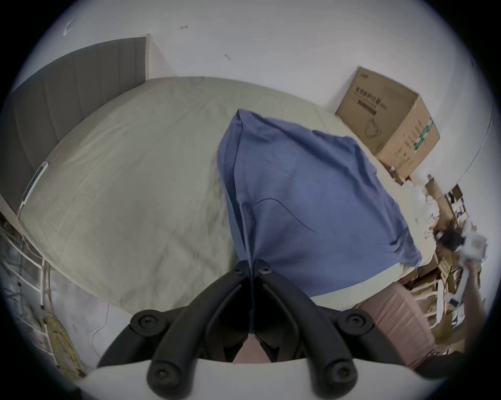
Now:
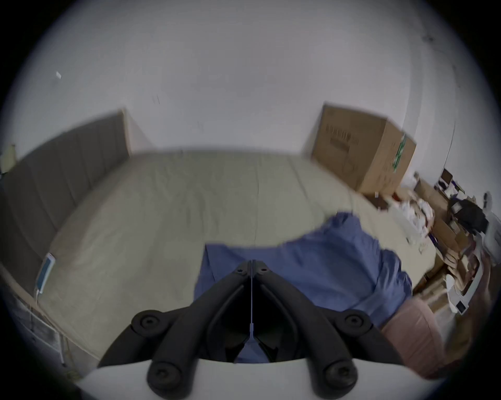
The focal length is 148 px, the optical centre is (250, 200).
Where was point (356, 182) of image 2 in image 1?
[376, 147]
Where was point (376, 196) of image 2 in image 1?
[391, 170]
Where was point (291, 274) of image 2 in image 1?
[314, 182]
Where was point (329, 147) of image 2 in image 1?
[356, 108]
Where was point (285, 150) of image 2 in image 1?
[310, 99]
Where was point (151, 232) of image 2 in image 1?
[161, 122]
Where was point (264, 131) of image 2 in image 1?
[293, 74]
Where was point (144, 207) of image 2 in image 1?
[158, 107]
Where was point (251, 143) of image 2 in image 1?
[277, 84]
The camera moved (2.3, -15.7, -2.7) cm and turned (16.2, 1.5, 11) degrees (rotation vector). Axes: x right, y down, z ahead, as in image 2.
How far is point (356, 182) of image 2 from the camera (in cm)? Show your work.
Same point in image 1: (376, 147)
Lens distortion: too large to triangulate
Estimated depth ≈ 73.9 cm
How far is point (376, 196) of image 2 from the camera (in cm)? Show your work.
Same point in image 1: (391, 170)
Lens distortion: too large to triangulate
Estimated depth ≈ 76.4 cm
